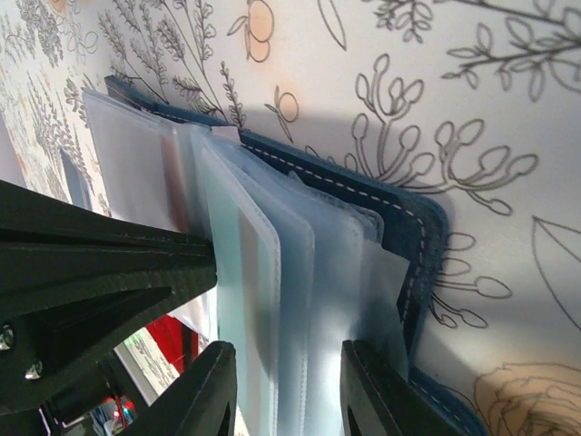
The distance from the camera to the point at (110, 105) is 14 centimeters.
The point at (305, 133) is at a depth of 9 centimeters.
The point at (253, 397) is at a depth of 12 centimeters.
